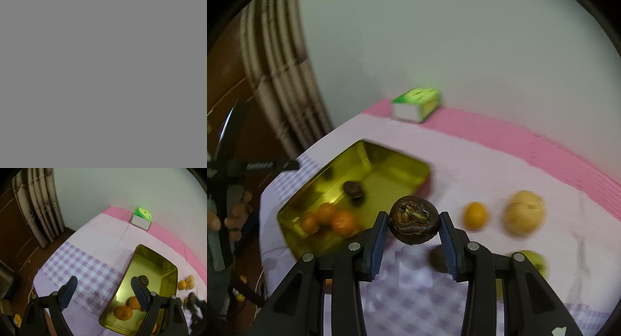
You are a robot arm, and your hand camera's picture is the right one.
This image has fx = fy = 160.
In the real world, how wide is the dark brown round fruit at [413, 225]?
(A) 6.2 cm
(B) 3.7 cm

(B) 3.7 cm

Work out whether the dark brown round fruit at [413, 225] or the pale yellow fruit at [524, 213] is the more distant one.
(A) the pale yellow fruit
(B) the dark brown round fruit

(A) the pale yellow fruit

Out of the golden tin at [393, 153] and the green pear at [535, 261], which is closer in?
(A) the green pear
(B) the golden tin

(A) the green pear

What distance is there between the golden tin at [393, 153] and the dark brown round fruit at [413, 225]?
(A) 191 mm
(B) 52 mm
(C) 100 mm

(A) 191 mm

